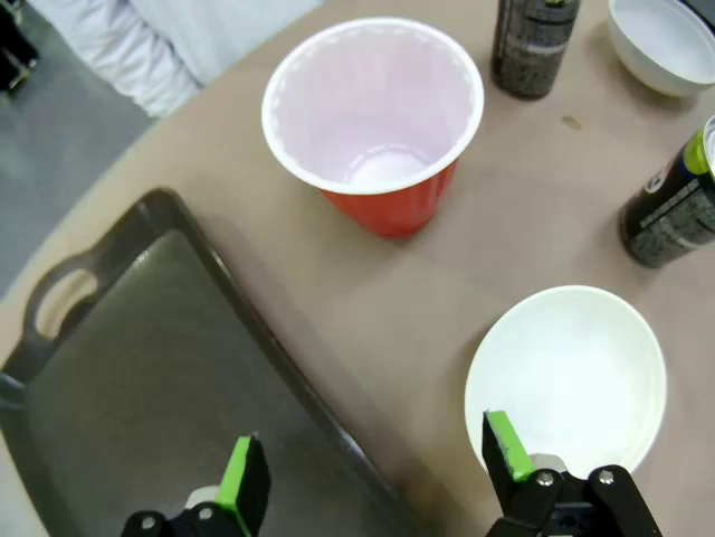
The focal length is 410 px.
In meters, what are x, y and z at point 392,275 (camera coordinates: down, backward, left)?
(-0.001, -0.249, -0.027)

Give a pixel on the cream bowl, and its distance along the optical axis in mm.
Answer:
[564, 375], 214 mm

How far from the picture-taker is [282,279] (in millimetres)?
252

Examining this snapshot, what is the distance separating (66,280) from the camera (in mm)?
260

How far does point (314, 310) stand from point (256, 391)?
6.1 centimetres

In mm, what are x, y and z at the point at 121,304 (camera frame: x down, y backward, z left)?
(19, -249, 157)

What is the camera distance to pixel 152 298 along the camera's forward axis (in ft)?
0.815

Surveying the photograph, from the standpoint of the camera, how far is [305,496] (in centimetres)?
21.5

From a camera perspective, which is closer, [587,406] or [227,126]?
[587,406]

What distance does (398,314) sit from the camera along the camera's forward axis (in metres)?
0.243

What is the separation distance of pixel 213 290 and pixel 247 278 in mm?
23

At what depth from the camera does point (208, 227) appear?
0.868 feet

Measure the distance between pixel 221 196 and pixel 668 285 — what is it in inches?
13.13

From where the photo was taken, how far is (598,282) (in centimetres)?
24.0

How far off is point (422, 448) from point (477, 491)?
46 millimetres

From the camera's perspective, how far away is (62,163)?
1.273 metres

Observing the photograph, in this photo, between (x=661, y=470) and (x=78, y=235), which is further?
(x=78, y=235)
